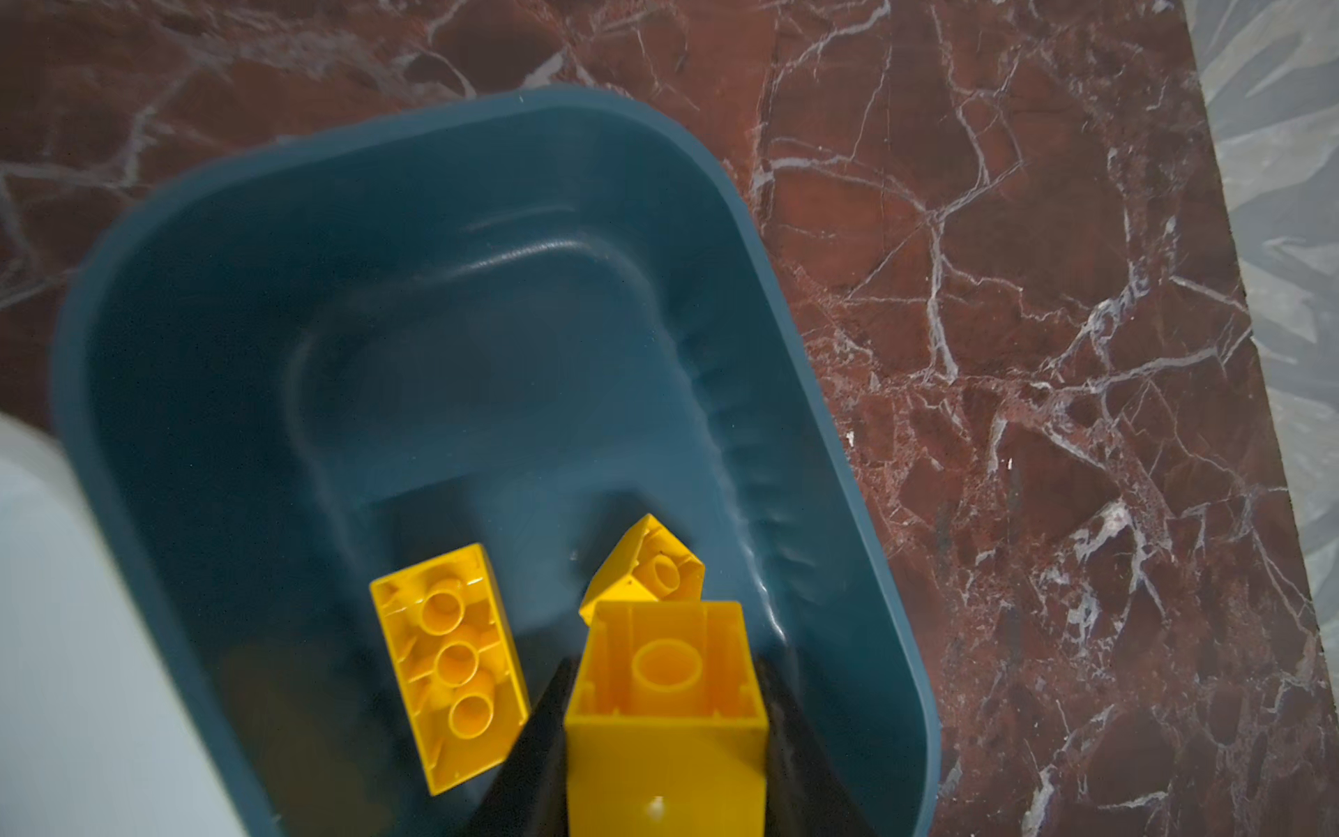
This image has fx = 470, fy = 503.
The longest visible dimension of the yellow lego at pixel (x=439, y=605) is 6.5 cm.
